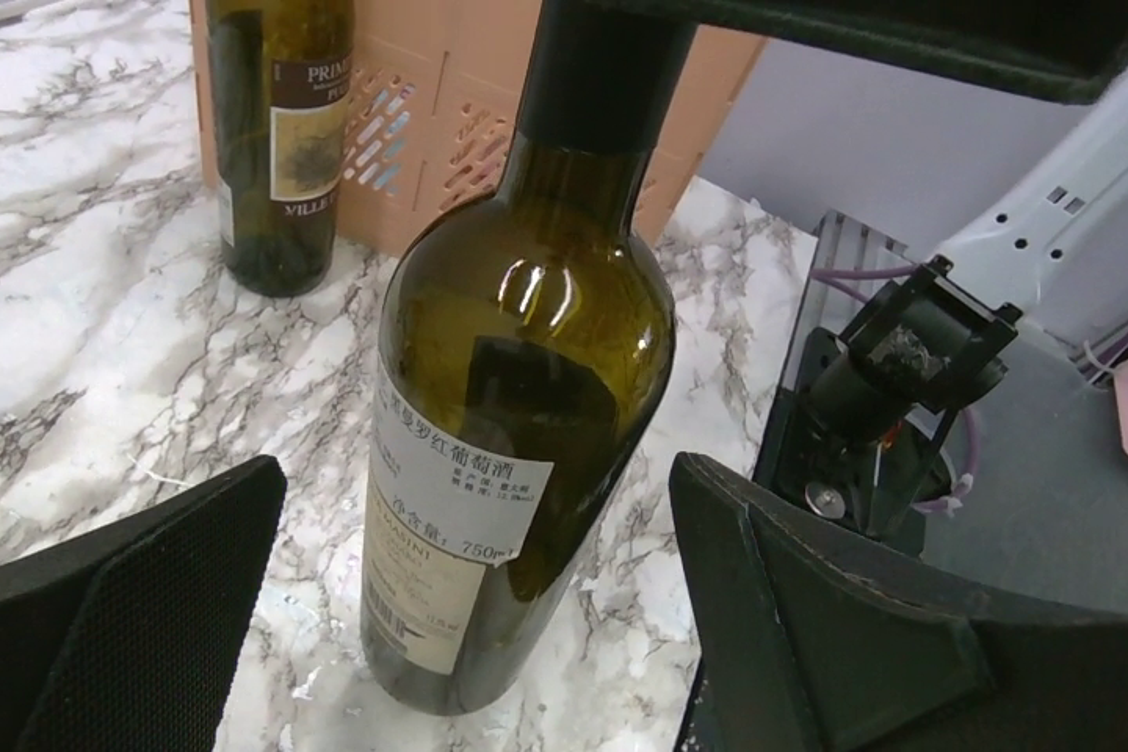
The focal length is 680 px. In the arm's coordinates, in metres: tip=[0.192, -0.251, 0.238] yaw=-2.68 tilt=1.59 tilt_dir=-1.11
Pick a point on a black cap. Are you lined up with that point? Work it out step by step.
Black cap: pixel (610, 54)
Where the gripper would land, going straight down: (451, 527)
Error right in the picture ~ 0.004 m
Error up in the picture ~ 0.028 m
Picture right, in the arm's axes = (cos(yaw), sin(yaw)) = (cos(-2.68), sin(-2.68)) = (-0.895, -0.445)
Picture up, in the arm's axes = (-sin(yaw), cos(yaw)) = (0.445, -0.895)
Move = error right * picture right + error up * picture up = 0.004 * (-0.895, -0.445) + 0.028 * (0.445, -0.895) = (0.009, -0.027) m
Target = tip + move = (0.192, -0.251) + (0.009, -0.027) = (0.201, -0.278) m
Distance to move = sqrt(0.009**2 + (-0.027)**2) = 0.028 m
Lined up (within 0.02 m)? 0.028 >= 0.02, so no
